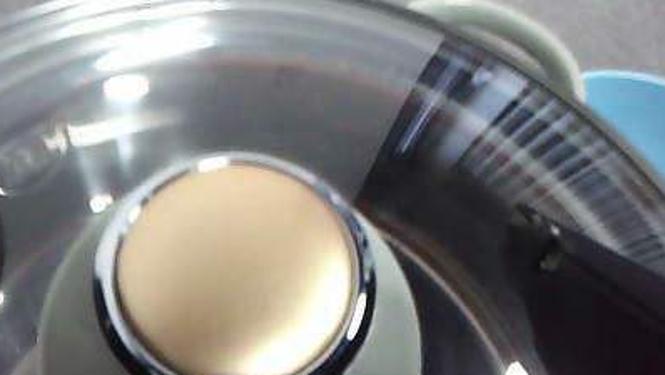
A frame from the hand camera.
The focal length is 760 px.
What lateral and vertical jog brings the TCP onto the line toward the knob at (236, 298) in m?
left: 0.003 and down: 0.003
